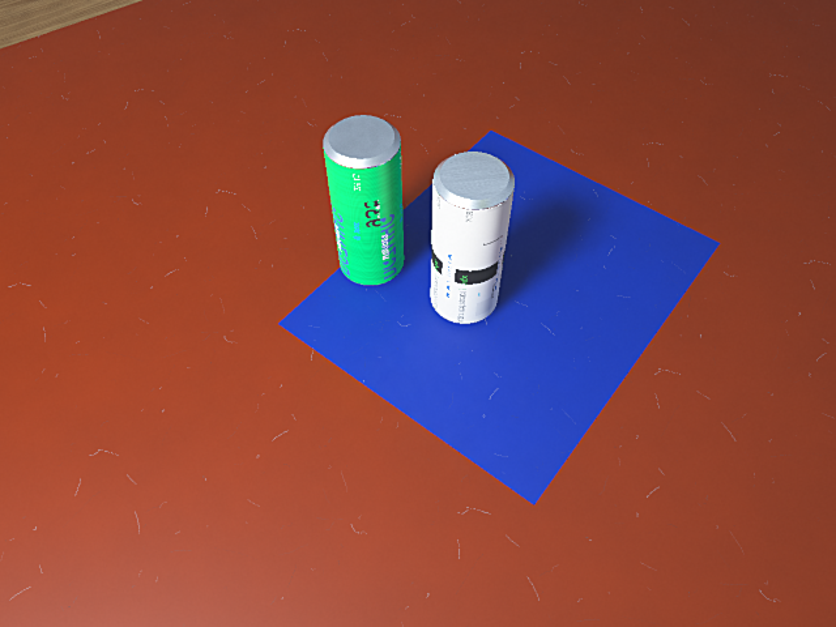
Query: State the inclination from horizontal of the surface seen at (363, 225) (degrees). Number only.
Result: 90
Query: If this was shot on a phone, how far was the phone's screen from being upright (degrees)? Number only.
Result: 54
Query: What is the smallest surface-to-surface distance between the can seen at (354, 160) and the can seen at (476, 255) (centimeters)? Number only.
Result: 3.0
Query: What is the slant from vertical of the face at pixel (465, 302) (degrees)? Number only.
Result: 0
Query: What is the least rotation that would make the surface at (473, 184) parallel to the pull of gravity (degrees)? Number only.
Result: 90
